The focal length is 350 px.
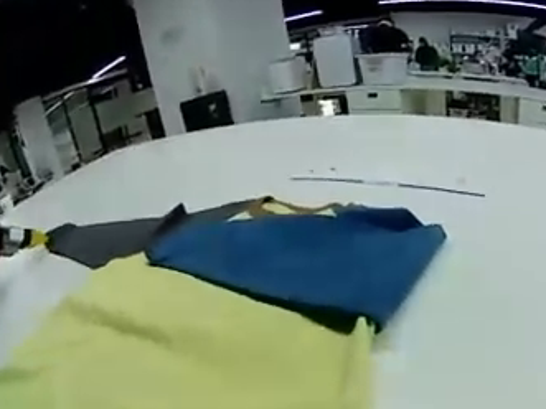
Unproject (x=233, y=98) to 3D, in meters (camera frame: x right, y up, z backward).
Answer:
(-0.332, 0.910, -2.838)

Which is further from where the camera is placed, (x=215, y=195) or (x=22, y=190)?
(x=22, y=190)

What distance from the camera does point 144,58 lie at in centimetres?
326.0

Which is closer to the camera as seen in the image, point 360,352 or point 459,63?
point 360,352

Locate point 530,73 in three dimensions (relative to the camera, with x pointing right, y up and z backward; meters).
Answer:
(3.808, 2.357, -4.076)

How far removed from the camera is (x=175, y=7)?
9.021 ft

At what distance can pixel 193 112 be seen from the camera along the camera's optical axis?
281.6 centimetres

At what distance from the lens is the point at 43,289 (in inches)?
15.72

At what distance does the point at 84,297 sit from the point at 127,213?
28.7 cm

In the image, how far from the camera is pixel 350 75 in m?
2.331

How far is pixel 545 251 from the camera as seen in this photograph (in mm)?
253

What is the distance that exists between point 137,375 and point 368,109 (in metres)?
2.336

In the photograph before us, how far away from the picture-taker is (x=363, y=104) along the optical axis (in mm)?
2289

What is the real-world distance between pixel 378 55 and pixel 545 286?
2302mm

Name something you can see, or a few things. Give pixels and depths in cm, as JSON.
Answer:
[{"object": "blue sleeve", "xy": [299, 264], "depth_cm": 29.1}, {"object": "dark sleeve", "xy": [117, 235], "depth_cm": 49.7}]

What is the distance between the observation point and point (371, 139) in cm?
71.0

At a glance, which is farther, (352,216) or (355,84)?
(355,84)

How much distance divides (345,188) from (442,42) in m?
6.174
